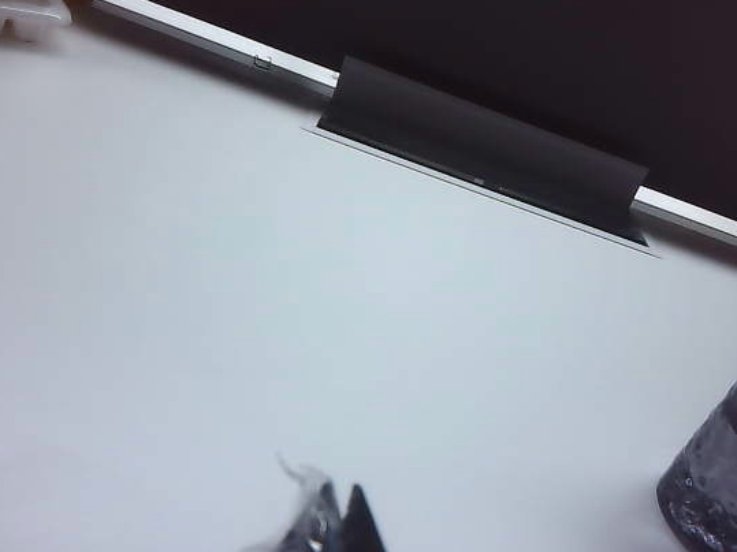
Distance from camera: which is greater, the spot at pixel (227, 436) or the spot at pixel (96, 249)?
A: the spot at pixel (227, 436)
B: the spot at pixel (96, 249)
B: the spot at pixel (96, 249)
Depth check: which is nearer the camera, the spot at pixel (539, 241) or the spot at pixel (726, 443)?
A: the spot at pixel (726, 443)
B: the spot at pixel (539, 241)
A: the spot at pixel (726, 443)
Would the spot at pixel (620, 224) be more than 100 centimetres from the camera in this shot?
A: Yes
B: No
B: No
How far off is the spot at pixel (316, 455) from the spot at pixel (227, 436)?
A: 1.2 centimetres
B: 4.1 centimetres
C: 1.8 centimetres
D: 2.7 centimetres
B: 4.1 centimetres
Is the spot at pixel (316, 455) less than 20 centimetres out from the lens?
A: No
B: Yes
A: No
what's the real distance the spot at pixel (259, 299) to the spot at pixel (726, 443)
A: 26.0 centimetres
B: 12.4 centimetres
A: 26.0 centimetres
